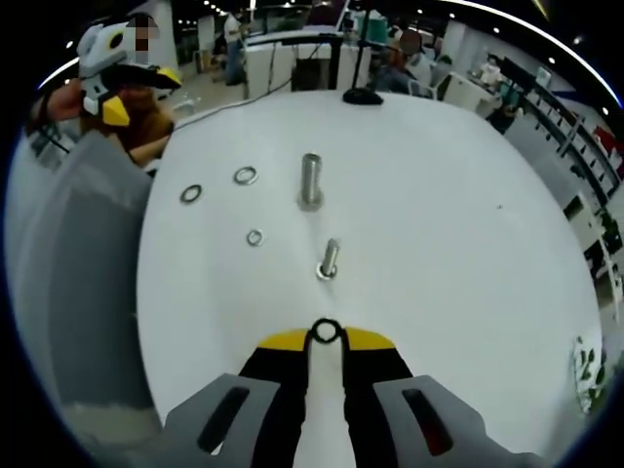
The estimated depth of point (238,128) from the camera is 34 cm.
Relative to the camera, point (336,274) sits at a depth of 20 cm.
Depth comparison of point (169,121) and point (308,265): the farther is point (169,121).
The Euclidean distance from point (312,148) to point (308,265) measures 20 cm.
